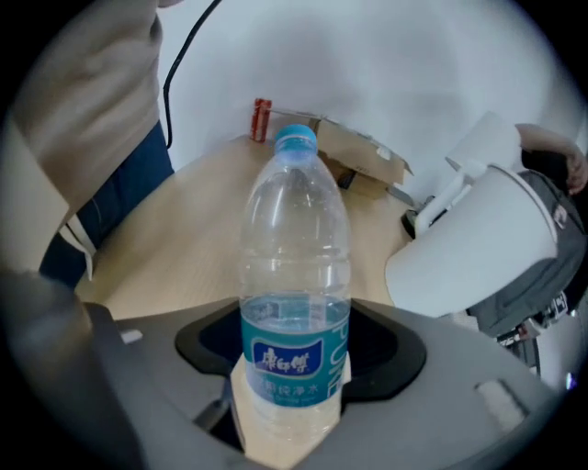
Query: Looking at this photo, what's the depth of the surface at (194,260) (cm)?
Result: 15.2
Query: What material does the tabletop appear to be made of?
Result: Wood or a wood-like laminate
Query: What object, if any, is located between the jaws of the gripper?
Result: A clear plastic bottle with a blue cap
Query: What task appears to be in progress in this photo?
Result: The gripper appears to be grasping or positioning an item above the table.
